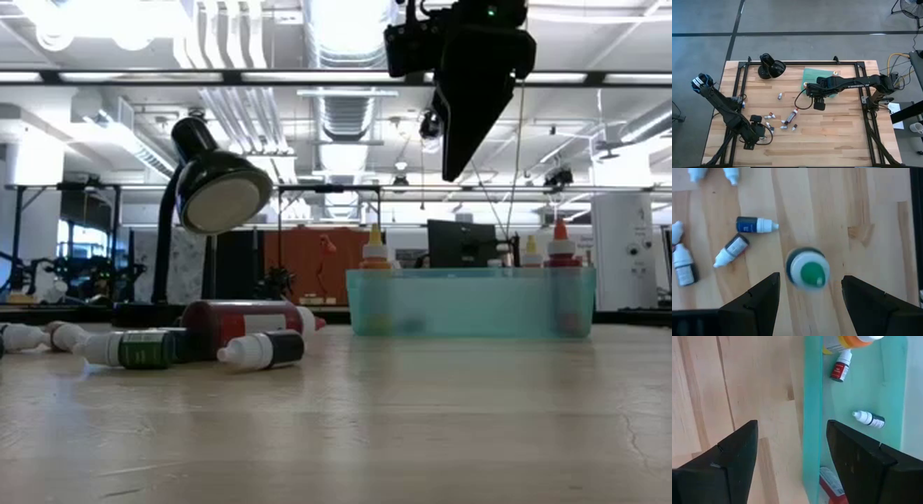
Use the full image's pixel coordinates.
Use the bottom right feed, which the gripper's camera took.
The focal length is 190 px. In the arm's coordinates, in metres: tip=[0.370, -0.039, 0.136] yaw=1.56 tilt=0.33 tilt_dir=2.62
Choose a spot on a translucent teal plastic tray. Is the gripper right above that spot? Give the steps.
Translucent teal plastic tray: at (809, 410)
Spot straight below the gripper: (768, 404)
Gap right in the picture ≈ 0.057 m
Gap up in the picture ≈ -0.008 m
Picture right, in the arm's axes = (cos(yaw), sin(yaw)) = (cos(1.56), sin(1.56)) = (0.011, 1.000)
Picture up, in the arm's axes = (-sin(yaw), cos(yaw)) = (-1.000, 0.011)
Move = gap right · picture right + gap up · picture up = 0.057 · (0.011, 1.000) + (-0.008) · (-1.000, 0.011) = (0.009, 0.057) m
Target = tip + move = (0.370, -0.039) + (0.009, 0.057) = (0.379, 0.018) m
Length of the move = √(0.009² + 0.057²) = 0.058 m
Lined up (within 0.02 m)? 0.058 ≥ 0.02, so no
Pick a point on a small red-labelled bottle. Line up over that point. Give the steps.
Small red-labelled bottle: at (841, 369)
Spot straight below the gripper: (768, 404)
Gap right in the picture ≈ 0.096 m
Gap up in the picture ≈ 0.048 m
Picture right, in the arm's axes = (cos(yaw), sin(yaw)) = (cos(1.56), sin(1.56)) = (0.011, 1.000)
Picture up, in the arm's axes = (-sin(yaw), cos(yaw)) = (-1.000, 0.011)
Move = gap right · picture right + gap up · picture up = 0.096 · (0.011, 1.000) + 0.048 · (-1.000, 0.011) = (-0.047, 0.097) m
Target = tip + move = (0.370, -0.039) + (-0.047, 0.097) = (0.323, 0.058) m
Length of the move = √((-0.047)² + 0.097²) = 0.108 m
Lined up to begin with (within 0.02 m)? 0.108 ≥ 0.02, so no
